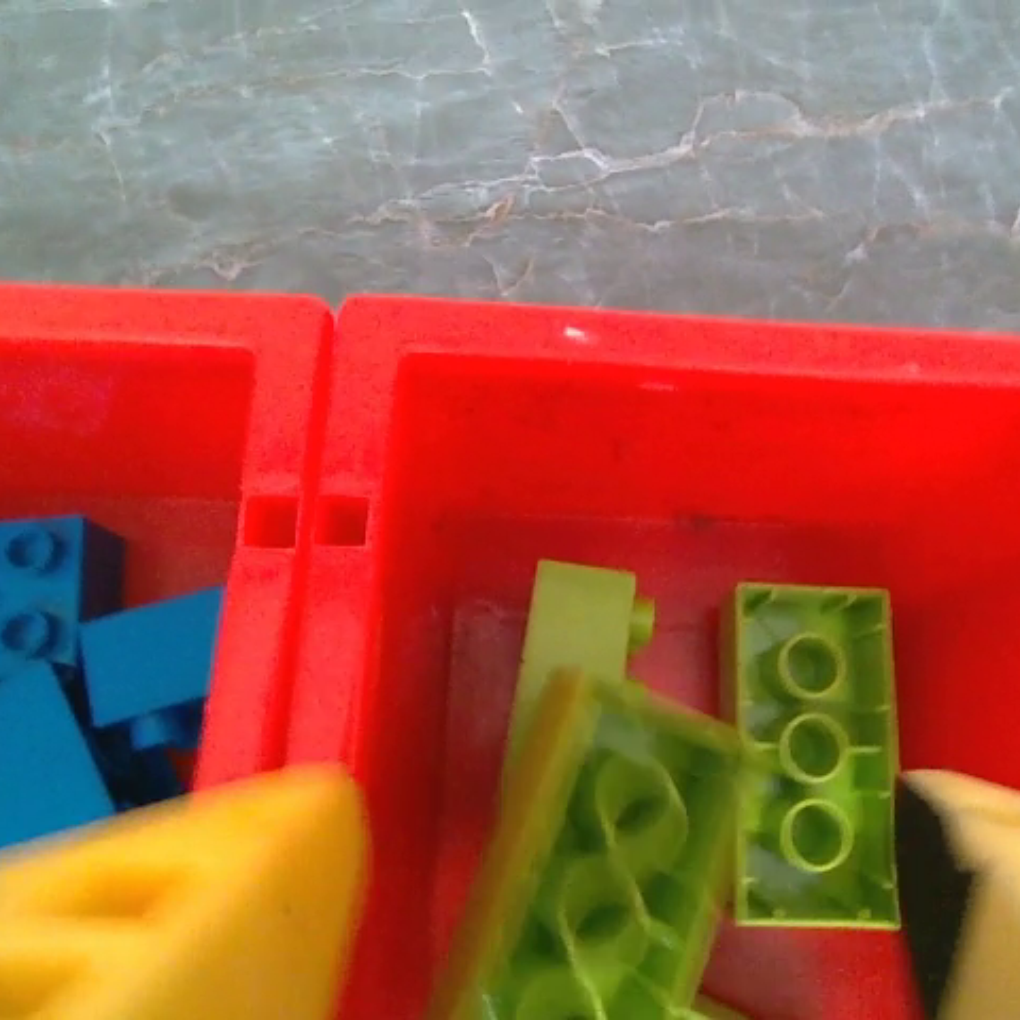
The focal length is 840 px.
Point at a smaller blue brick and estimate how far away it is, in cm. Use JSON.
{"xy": [20, 780], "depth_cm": 14.1}
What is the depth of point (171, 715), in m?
0.151
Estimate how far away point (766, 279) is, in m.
0.217
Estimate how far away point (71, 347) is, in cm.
11.7
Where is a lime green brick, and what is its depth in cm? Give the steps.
Pixel: (804, 649)
Edges: (804, 588), (821, 925)
Apparent size = √((821 − 804)² + (925 − 588)²) = 337 px
Actual size ≈ 6.3 cm
Depth = focal length × actual size / apparent size = 840 × 6.3 / 337 = 15.7 cm
